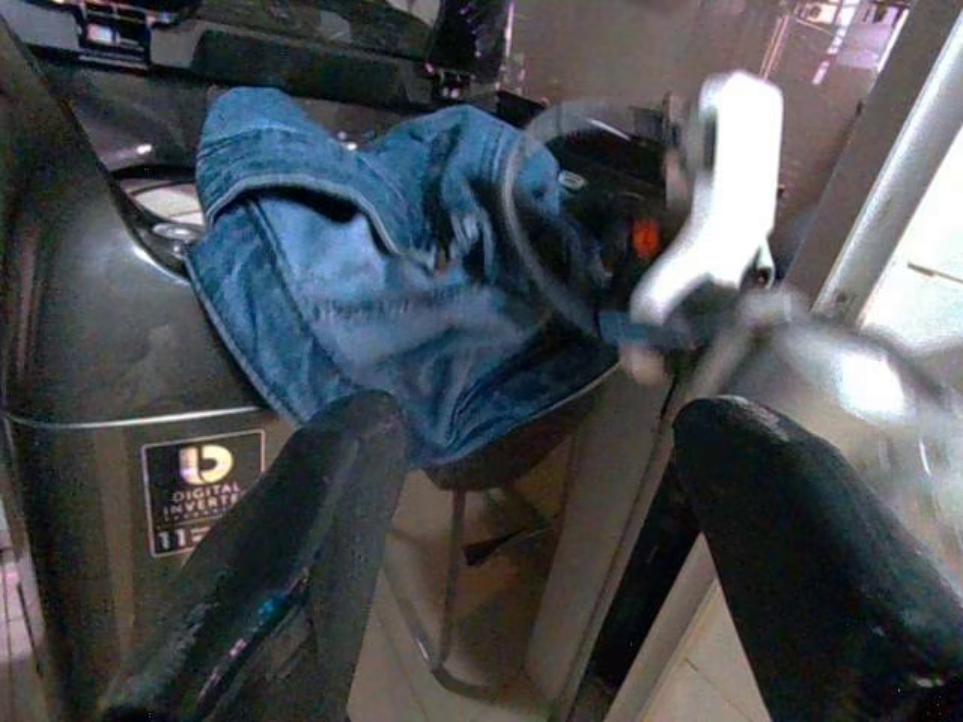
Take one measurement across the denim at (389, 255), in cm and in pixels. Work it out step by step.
Actual size ≈ 13.5 cm
Edge pixels: (219, 330), (494, 209)
Size in the image = √((494 - 219)² + (330 - 209)²) = 300 px
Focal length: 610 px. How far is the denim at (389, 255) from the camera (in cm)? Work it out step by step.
Depth = focal length × actual size / size in the image = 610 × 13.5 / 300 = 27.4 cm
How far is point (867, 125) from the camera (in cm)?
52.5
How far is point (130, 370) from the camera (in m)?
0.233
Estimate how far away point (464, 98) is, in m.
0.674
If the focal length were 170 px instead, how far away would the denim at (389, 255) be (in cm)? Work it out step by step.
Depth = focal length × actual size / size in the image = 170 × 13.5 / 300 = 7.7 cm
